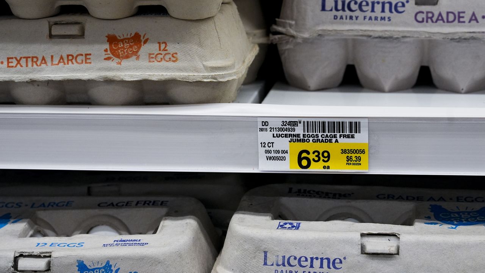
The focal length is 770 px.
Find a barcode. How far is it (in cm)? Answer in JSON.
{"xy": [332, 127], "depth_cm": 47.0}
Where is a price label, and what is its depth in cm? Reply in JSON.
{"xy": [313, 144], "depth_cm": 47.4}
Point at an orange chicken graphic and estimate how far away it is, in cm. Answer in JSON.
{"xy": [124, 46], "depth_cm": 49.1}
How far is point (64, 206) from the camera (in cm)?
57.2
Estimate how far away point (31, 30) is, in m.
0.500
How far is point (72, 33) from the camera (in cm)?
49.4
